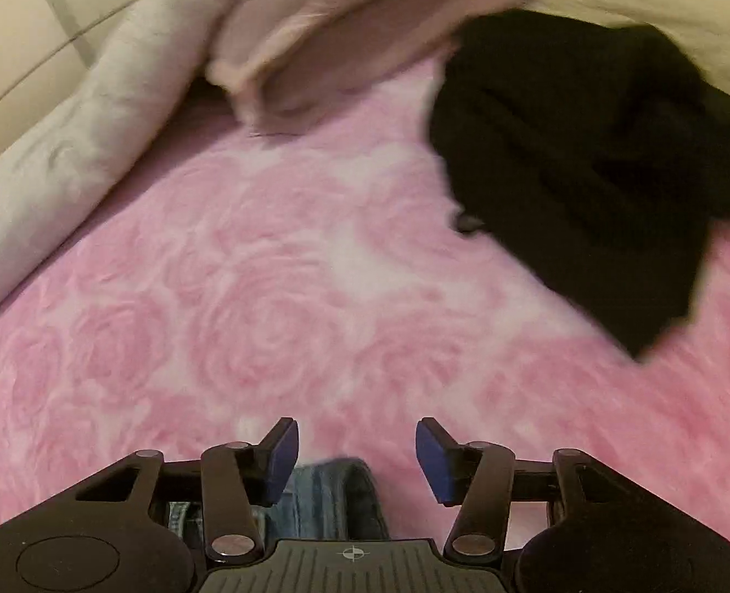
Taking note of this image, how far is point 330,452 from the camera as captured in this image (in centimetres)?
21.5

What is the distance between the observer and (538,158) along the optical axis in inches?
9.65

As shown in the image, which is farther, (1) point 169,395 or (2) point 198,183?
(2) point 198,183

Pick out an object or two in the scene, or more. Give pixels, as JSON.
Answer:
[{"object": "jeans", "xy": [332, 498]}]

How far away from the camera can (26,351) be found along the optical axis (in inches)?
13.68

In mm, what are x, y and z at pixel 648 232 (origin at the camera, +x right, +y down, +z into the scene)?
(177, -43, 210)

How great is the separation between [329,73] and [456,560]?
0.472 m

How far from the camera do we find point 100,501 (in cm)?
5.8

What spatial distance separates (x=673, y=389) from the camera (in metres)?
0.178

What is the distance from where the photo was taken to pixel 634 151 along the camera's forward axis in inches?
8.30

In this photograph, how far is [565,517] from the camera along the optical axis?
5.9 centimetres

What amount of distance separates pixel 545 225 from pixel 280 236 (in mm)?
207

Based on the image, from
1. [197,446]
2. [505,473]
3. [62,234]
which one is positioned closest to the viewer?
[505,473]

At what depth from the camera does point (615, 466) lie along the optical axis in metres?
0.166

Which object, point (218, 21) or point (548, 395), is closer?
point (548, 395)

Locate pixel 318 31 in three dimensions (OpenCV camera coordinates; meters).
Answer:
(-0.048, -0.288, 0.375)

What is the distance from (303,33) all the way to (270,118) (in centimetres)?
10.5

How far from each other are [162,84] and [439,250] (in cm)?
37.8
